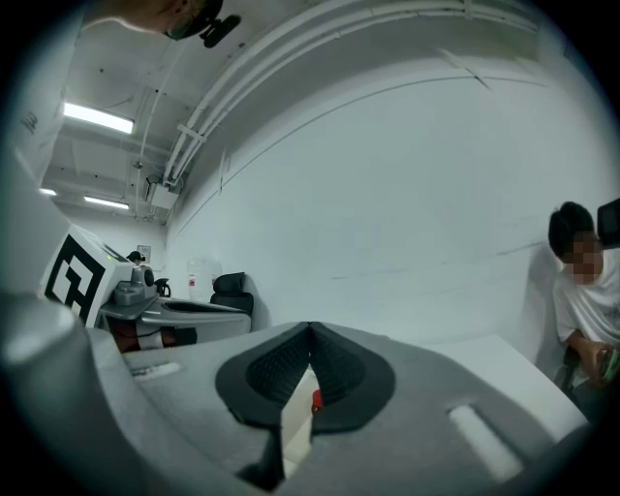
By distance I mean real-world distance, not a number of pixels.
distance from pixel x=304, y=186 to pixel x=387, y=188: 0.452 meters
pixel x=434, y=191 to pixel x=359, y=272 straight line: 0.472 meters
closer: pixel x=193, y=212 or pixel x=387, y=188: pixel x=387, y=188
